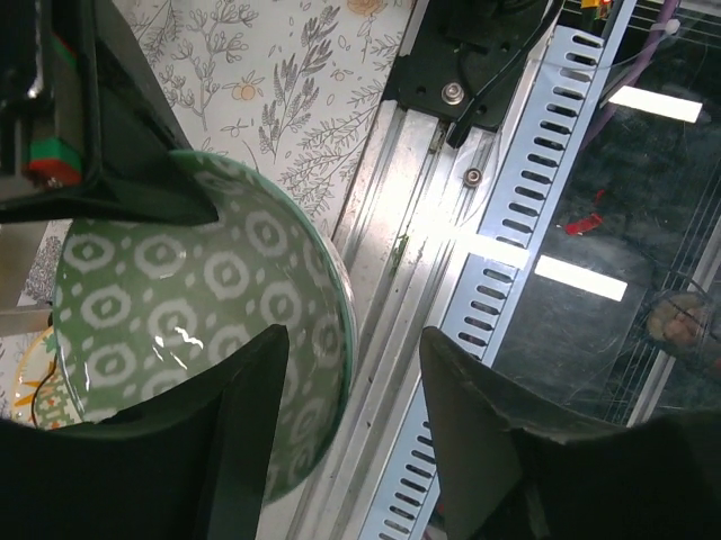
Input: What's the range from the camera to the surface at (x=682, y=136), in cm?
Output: 25.8 centimeters.
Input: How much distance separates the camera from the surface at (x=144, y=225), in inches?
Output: 6.9 inches.
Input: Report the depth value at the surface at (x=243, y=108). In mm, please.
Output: 313 millimeters.
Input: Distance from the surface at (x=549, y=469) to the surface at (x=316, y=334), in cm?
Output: 13.3 centimeters.
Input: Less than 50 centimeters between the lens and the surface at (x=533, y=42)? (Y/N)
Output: Y.
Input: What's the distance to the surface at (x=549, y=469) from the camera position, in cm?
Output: 4.9 centimeters.
